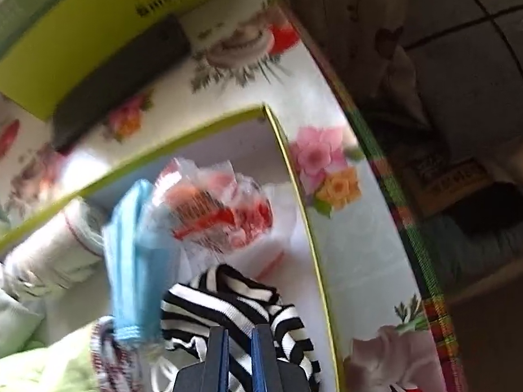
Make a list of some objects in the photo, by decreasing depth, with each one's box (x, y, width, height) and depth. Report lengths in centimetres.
1. blue face mask: [103, 179, 77, 170]; 16.6 cm
2. red and clear plastic packet: [146, 158, 127, 96]; 15.1 cm

